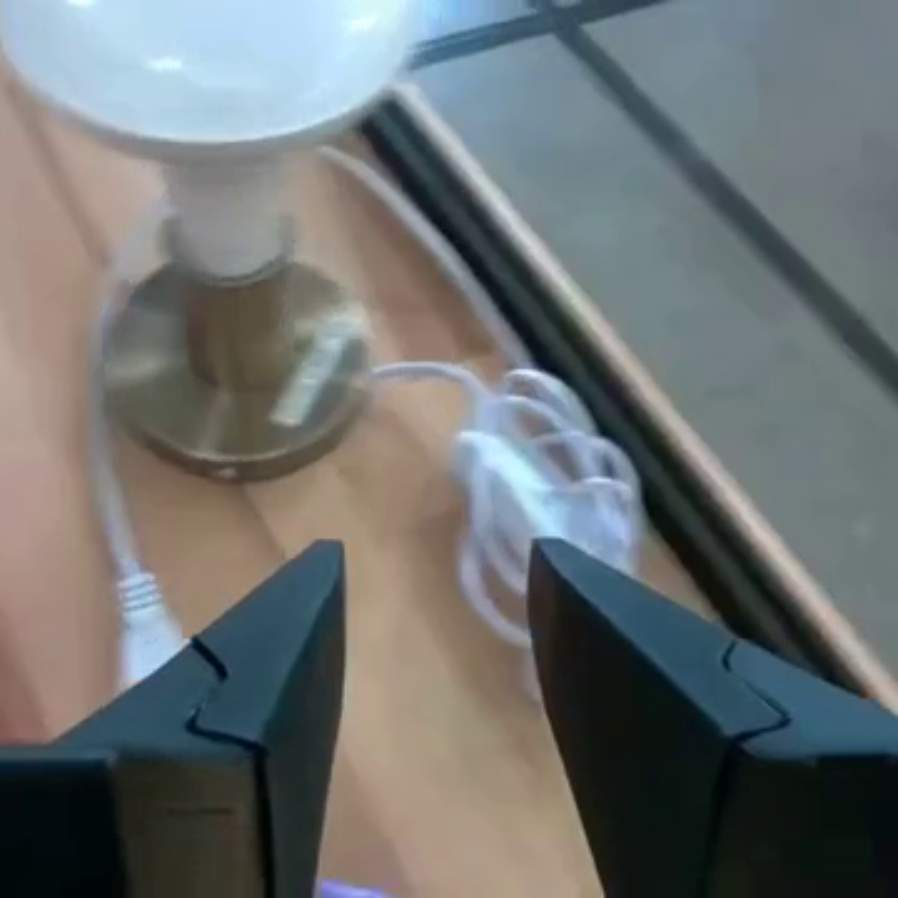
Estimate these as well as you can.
How long is a straight line from the fingertips to the white ball-topped stand near (205, 51)? Answer in a sentence.
Answer:
The gap is 119 millimetres.
